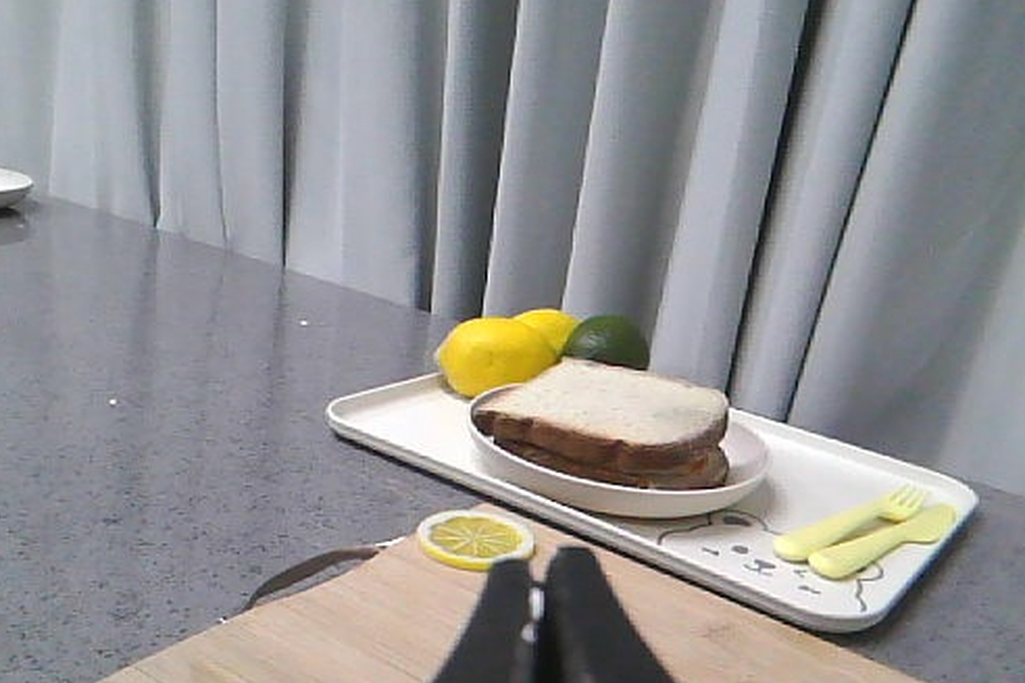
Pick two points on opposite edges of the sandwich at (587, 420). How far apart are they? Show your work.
True size ≈ 15.0 cm
Opposite edges: (481, 401), (719, 444)
Size in pixels = √((719 − 481)² + (444 − 401)²) = 242 px
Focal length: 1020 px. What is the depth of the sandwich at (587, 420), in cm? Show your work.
Distance from the camera = focal length × true size / size in pixels = 1020 × 15.0 / 242 = 63.2 cm
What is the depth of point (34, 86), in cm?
136.1
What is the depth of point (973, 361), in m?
0.790
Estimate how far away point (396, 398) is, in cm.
73.6
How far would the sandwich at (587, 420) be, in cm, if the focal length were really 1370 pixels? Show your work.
Distance from the camera = focal length × true size / size in pixels = 1370 × 15.0 / 242 = 84.9 cm
